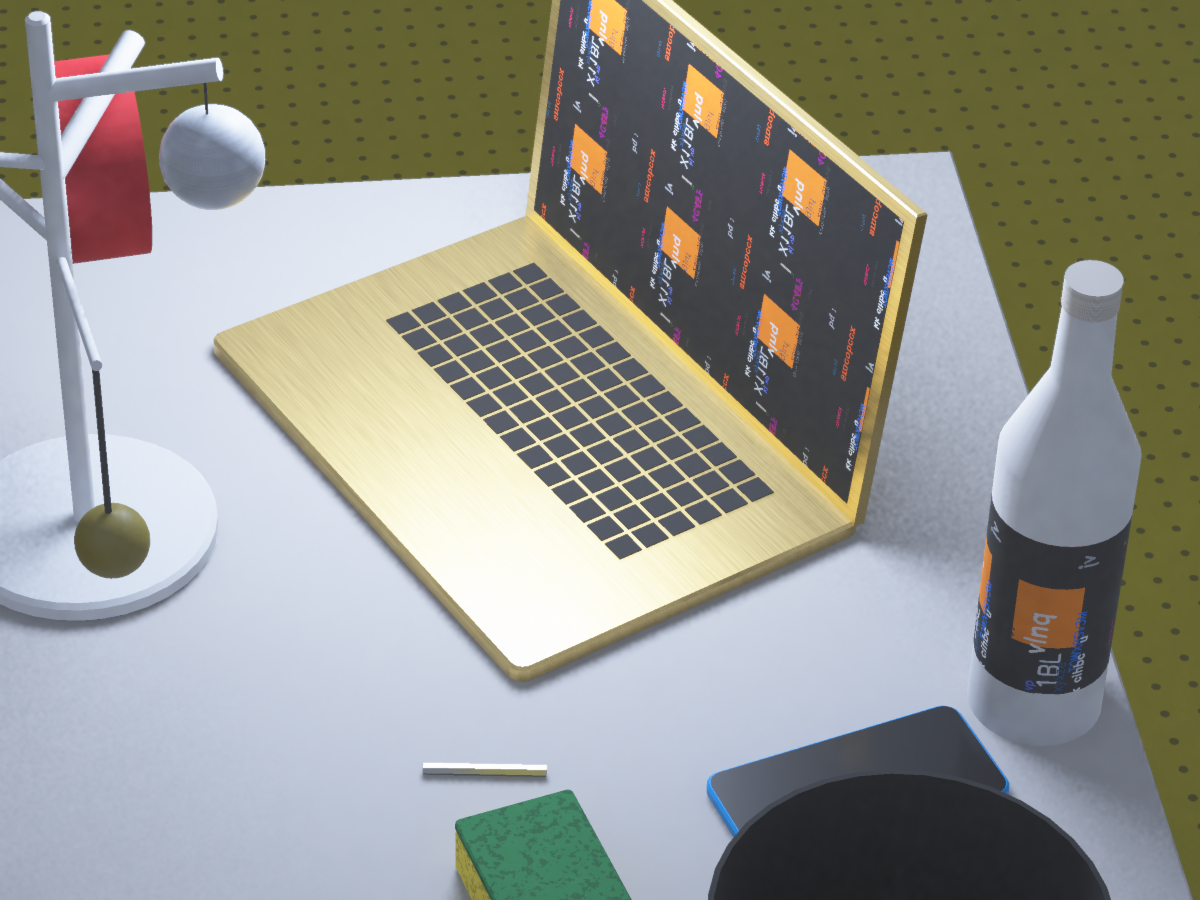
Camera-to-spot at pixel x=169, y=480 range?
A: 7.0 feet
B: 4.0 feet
A
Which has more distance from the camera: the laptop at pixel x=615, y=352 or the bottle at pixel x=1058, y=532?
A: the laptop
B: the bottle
A
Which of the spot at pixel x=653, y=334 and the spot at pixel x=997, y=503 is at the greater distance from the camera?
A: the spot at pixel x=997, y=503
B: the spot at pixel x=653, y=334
B
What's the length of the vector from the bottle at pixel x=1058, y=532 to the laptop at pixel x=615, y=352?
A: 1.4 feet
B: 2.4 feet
A
